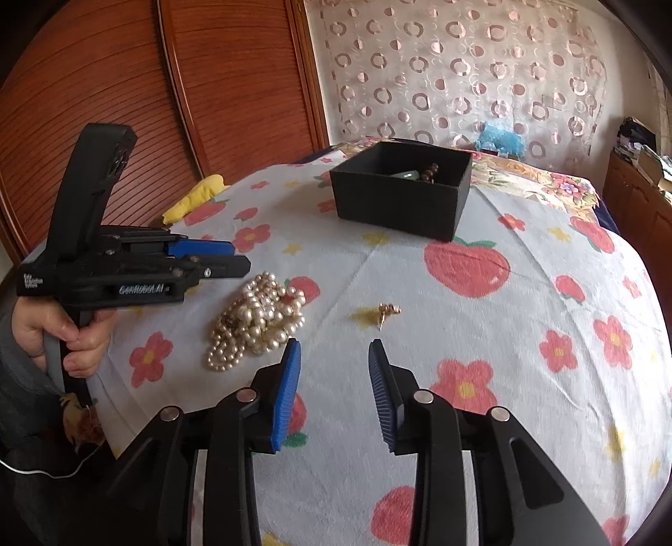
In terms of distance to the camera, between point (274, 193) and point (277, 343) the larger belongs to point (274, 193).
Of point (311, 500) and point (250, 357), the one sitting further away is point (250, 357).
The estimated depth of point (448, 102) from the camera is 145.8 cm.
